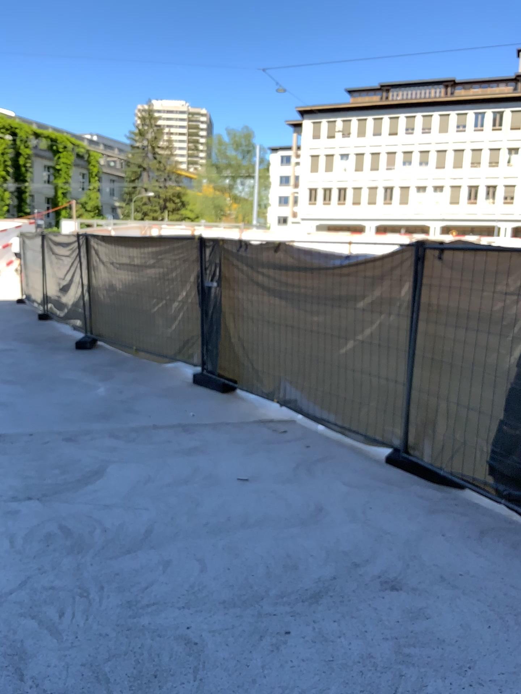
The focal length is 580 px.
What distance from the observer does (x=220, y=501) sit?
13.0 feet

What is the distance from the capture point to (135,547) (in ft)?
10.6

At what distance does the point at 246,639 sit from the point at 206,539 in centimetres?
96

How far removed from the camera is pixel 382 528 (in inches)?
143

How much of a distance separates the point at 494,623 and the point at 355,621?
2.09 feet

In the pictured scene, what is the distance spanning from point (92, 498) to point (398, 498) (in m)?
2.13

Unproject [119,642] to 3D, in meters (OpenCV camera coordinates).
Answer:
(-0.59, 1.23, 2.41)

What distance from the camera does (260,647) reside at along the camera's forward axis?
241 cm

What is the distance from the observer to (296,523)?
3.66 meters

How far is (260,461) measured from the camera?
491cm

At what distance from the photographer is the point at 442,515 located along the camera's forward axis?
12.8ft

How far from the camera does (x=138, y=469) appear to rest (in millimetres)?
4574

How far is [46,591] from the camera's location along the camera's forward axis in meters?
2.77

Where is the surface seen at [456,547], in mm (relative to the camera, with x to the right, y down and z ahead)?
(1134, 1184, 3414)

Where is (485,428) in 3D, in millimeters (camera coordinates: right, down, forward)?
(1705, 635, 4449)
